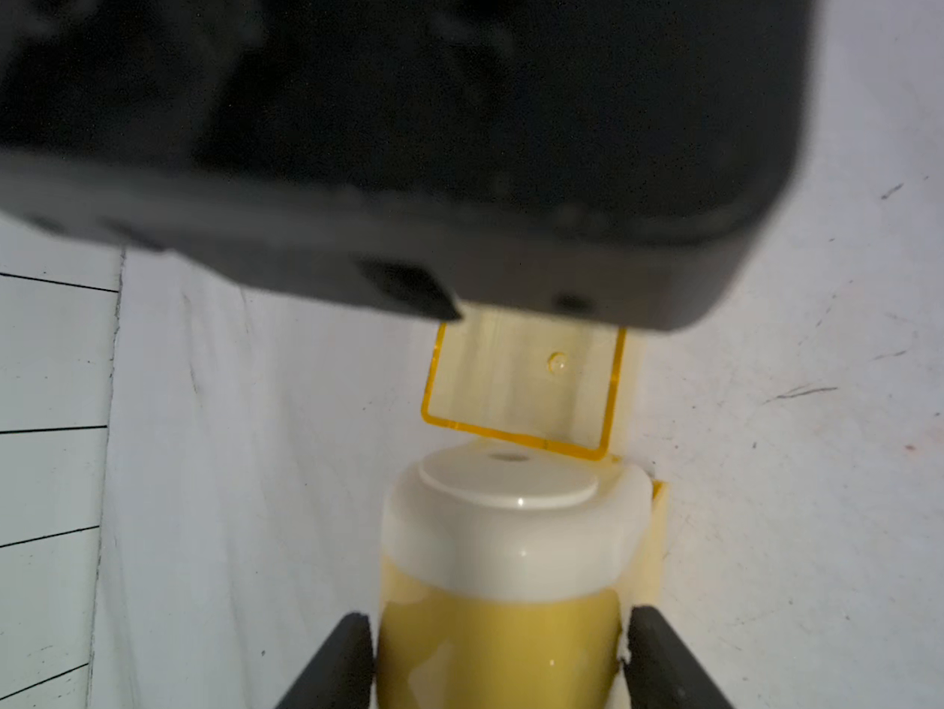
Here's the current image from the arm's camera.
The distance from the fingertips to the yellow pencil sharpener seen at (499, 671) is 1.0 inches.
